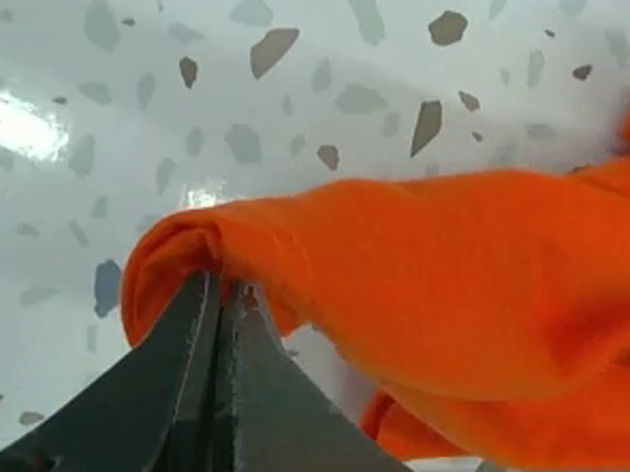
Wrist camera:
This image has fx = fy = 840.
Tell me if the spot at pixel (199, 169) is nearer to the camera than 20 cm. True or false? false
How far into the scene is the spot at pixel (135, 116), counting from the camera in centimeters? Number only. 32.6
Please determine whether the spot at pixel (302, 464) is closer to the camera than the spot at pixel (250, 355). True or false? true
